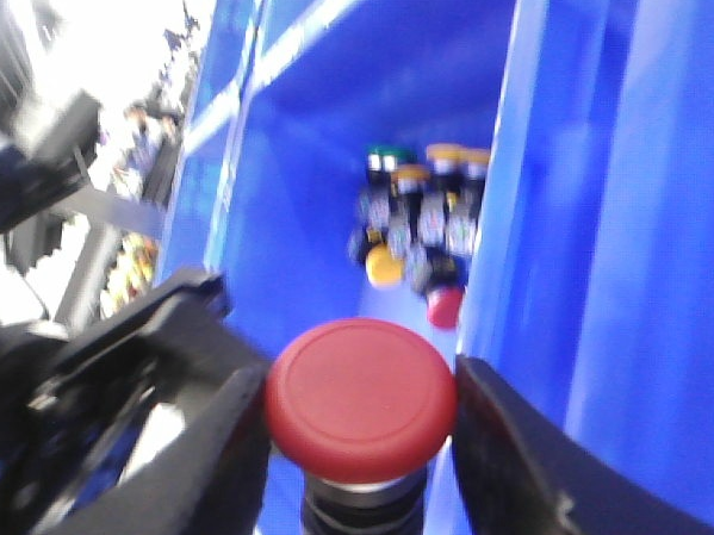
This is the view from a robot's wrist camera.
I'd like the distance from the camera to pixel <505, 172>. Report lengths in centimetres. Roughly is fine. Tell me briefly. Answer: Pixel <505, 172> has a depth from the camera of 19 centimetres.
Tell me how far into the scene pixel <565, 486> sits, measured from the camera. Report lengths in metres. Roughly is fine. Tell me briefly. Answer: From where the picture was taken, pixel <565, 486> is about 0.07 metres away.
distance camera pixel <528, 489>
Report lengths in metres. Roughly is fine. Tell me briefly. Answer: The camera sees pixel <528, 489> at a depth of 0.07 metres.
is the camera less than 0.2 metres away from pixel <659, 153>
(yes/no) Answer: yes
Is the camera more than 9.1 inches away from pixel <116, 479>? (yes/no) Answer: no
